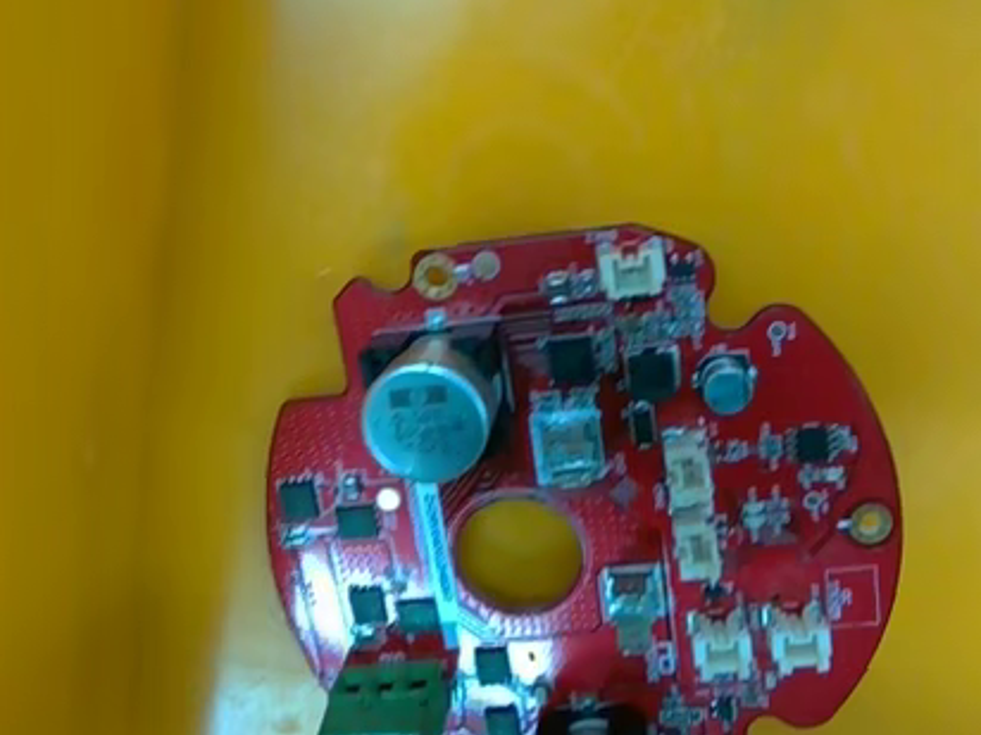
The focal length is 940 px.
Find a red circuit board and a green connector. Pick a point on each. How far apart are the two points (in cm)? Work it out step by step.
Red circuit board: pixel (767, 579), depth ≈ 13.3 cm
Green connector: pixel (398, 710), depth ≈ 12.9 cm
Difference in the image plane ≈ 5.5 cm
Depth difference = 13.3 − 12.9 = 0.4 cm
Total distance = √(difference in the image plane² + depth difference²) = √(5.5² + 0.4²) = 5.5 cm
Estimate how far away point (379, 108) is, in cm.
12.7
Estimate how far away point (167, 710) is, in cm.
14.5
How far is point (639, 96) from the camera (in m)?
0.129
